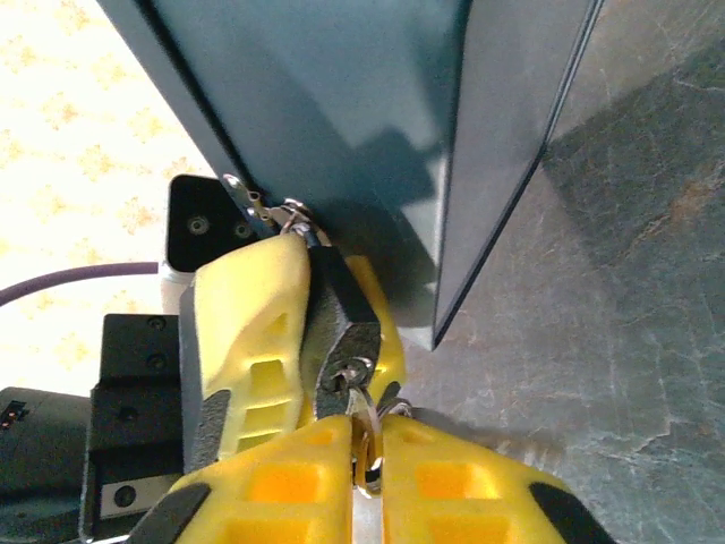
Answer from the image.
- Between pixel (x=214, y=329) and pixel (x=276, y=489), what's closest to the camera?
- Pixel (x=276, y=489)
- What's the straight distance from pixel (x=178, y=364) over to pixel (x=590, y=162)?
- 18.4 centimetres
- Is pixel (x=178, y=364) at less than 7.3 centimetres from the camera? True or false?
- False
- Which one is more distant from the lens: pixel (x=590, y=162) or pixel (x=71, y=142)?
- Pixel (x=71, y=142)
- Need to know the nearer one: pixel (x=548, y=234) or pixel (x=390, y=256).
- Pixel (x=390, y=256)
